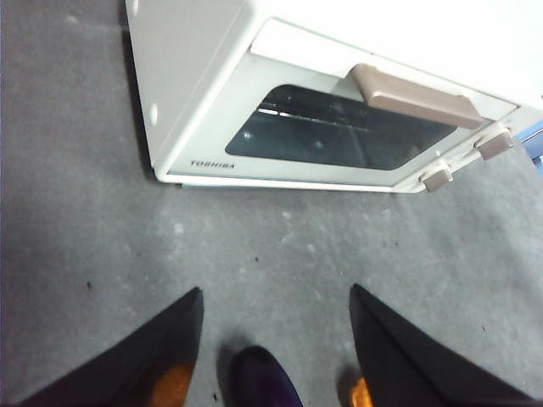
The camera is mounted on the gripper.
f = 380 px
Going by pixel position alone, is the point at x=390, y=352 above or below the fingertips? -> In the frame, the point at x=390, y=352 is below the fingertips.
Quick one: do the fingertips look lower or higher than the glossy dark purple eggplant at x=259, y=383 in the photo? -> In the photo, the fingertips appear higher than the glossy dark purple eggplant at x=259, y=383.
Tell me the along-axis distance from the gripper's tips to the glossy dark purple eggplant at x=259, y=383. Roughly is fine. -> 4 inches.
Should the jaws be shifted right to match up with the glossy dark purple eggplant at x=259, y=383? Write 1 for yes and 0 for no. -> 0
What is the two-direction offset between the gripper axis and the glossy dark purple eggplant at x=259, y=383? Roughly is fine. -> 1 inch left / 6 inches down.
